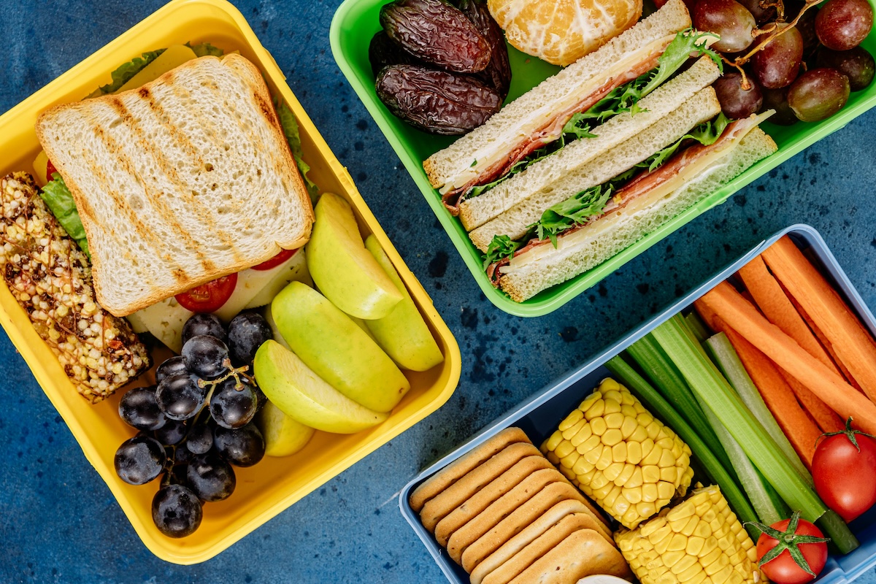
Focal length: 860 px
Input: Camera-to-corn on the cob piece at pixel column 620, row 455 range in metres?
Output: 0.418 metres
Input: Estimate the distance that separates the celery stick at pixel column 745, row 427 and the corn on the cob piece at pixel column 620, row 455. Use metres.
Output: 0.065 metres
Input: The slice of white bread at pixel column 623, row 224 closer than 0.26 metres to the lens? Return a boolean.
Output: false
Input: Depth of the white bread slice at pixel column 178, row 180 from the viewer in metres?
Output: 0.396 metres
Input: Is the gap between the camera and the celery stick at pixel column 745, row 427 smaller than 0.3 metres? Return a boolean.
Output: false
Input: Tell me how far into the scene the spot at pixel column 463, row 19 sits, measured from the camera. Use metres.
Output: 0.402 metres
